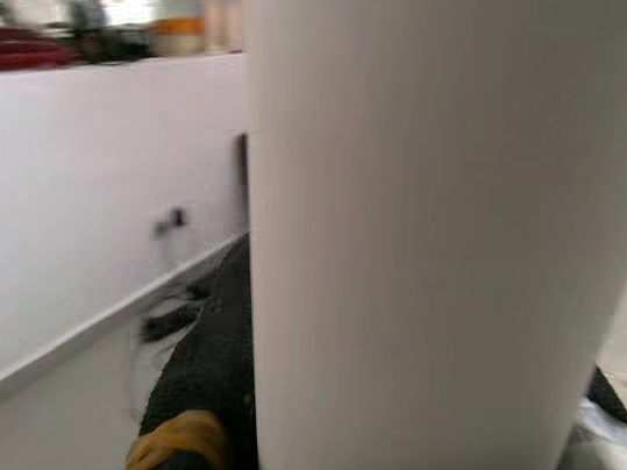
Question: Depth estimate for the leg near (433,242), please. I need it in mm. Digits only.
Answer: 67

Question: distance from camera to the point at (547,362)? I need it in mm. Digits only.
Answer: 64

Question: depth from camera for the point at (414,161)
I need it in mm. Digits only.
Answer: 65

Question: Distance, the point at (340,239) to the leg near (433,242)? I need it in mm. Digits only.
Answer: 14

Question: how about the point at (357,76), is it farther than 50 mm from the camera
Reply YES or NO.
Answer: YES.

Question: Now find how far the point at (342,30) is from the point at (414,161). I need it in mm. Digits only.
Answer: 20

